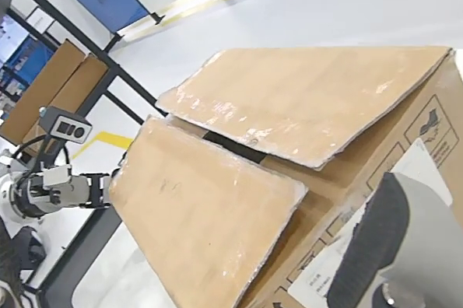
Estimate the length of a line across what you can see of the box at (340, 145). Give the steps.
Real size: about 24.7 cm
Edges: (176, 303), (443, 47)
Size in the image = sqrt((443 - 176)^2 + (303 - 47)^2) = 370 px
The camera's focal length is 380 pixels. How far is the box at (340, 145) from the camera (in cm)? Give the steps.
Distance = focal length * real size / size in the image = 380 * 24.7 / 370 = 25.4 cm
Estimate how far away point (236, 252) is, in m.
0.246
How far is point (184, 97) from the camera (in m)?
0.459
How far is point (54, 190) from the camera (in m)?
0.488
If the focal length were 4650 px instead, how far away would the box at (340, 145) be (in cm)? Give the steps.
Distance = focal length * real size / size in the image = 4650 * 24.7 / 370 = 310.4 cm
